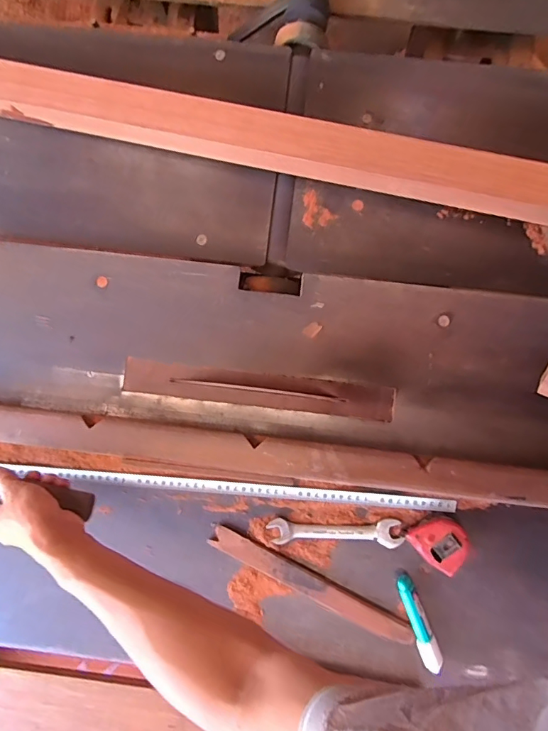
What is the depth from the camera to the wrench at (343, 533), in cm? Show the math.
Opposite edges: (266, 529), (400, 529)
Physical span parallel to the image plane ≈ 16.3 cm
Apparent span = 400 − 266 = 134 px
Focal length ≈ 450 px
Distance = focal length × physical span ÷ apparent span = 450 × 16.3 ÷ 134 = 54.7 cm
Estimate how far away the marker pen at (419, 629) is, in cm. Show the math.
Opposite edges: (399, 573), (438, 674)
Physical span parallel to the image plane ≈ 12.7 cm
Apparent span = √((438 − 399)² + (674 − 573)²) = 108 px
Distance = focal length × physical span ÷ apparent span = 450 × 12.7 ÷ 108 = 52.9 cm
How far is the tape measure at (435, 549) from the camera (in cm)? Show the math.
Opposite edges: (412, 526), (457, 572)
Physical span parallel to the image plane ≈ 7.6 cm
Apparent span = √((457 − 412)² + (572 − 526)²) = 64 px
Distance = focal length × physical span ÷ apparent span = 450 × 7.6 ÷ 64 = 53.4 cm
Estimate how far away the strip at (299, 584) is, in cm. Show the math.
Opposite edges: (213, 532), (412, 641)
Physical span parallel to the image plane ≈ 27.1 cm
Apparent span = √((412 − 213)² + (641 − 532)²) = 227 px
Distance = focal length × physical span ÷ apparent span = 450 × 27.1 ÷ 227 = 53.7 cm
